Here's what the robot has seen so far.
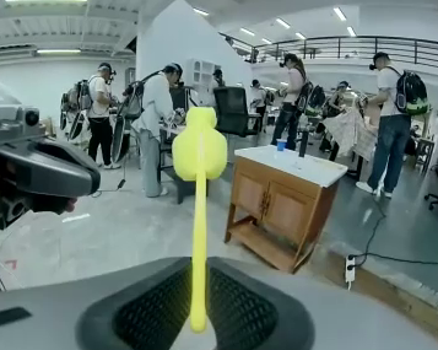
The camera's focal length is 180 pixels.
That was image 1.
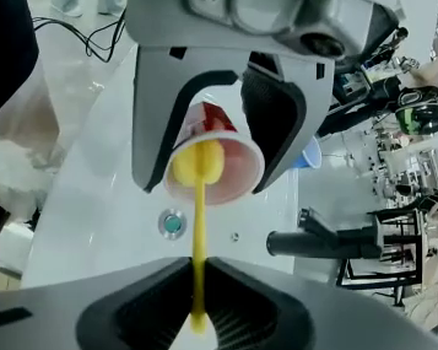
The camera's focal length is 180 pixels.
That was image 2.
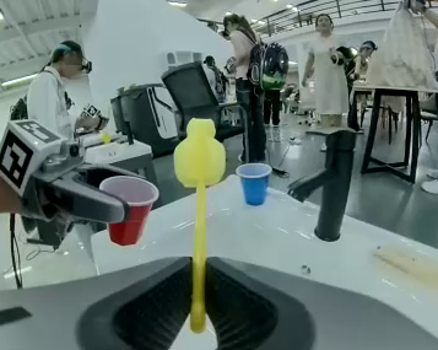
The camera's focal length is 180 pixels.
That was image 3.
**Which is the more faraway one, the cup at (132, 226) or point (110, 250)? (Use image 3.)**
Depth comparison of the cup at (132, 226) and point (110, 250): the farther is point (110, 250).

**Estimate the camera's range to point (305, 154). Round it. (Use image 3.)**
Along the camera's viewing axis, point (305, 154) is 2.1 metres out.

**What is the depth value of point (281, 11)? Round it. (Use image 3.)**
The camera sees point (281, 11) at a depth of 4.1 metres.

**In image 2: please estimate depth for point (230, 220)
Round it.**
From the lens, point (230, 220) is about 0.3 metres away.

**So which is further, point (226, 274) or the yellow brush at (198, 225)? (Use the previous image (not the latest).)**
Between the yellow brush at (198, 225) and point (226, 274), the one that lies farther from the camera is the yellow brush at (198, 225).

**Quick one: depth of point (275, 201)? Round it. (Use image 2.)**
The z-distance from the camera to point (275, 201) is 0.4 metres.

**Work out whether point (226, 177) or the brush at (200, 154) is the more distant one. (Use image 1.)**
Of point (226, 177) and the brush at (200, 154), the camera is farther from point (226, 177).

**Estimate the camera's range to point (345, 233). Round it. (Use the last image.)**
From the lens, point (345, 233) is about 0.3 metres away.

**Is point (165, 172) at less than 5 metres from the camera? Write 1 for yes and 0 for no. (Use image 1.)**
1

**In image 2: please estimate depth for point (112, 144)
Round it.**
The range from the camera to point (112, 144) is 0.2 metres.

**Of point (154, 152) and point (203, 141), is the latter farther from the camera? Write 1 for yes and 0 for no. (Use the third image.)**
0

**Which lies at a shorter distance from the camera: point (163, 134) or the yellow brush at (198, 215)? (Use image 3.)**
Of the yellow brush at (198, 215) and point (163, 134), the one nearer the lens is the yellow brush at (198, 215).

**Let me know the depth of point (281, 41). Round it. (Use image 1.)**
The z-distance from the camera to point (281, 41) is 5.3 metres.

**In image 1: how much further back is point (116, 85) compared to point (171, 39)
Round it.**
The offset in depth of point (116, 85) relative to point (171, 39) is 1.5 metres.

